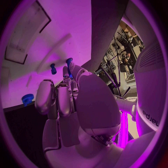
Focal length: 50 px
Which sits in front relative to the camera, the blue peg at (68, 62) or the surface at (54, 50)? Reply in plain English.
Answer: Weighing the blue peg at (68, 62) against the surface at (54, 50) for camera distance, the nearer is the surface at (54, 50).
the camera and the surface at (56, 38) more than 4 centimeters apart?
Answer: Yes
